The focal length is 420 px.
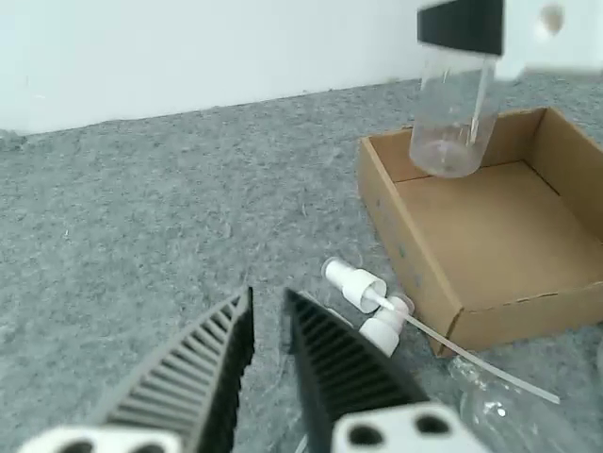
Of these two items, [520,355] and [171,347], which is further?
[520,355]

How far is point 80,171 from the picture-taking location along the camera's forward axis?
386 mm

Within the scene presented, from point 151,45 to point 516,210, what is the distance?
14.19 inches

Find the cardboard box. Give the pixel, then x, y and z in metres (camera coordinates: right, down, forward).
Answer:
[407, 247], at (0.066, 0.011, 0.262)

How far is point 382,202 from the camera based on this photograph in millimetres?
292

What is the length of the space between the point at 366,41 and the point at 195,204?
0.247m

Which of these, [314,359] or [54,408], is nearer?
[314,359]

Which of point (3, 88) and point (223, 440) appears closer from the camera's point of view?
point (223, 440)

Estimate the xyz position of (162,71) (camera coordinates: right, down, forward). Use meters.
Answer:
(-0.139, -0.160, 0.431)

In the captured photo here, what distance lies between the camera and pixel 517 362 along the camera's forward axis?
0.788ft

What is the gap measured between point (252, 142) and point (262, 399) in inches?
9.27

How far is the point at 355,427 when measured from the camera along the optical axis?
74mm

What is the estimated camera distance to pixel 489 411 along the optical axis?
221 mm

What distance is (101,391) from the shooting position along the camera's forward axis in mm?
250

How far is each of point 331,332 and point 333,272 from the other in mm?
168

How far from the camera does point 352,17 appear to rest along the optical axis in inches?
16.43

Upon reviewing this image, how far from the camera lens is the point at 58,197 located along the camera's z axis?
14.40 inches

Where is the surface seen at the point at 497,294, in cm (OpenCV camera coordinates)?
(12.8, 4.2, 27.8)
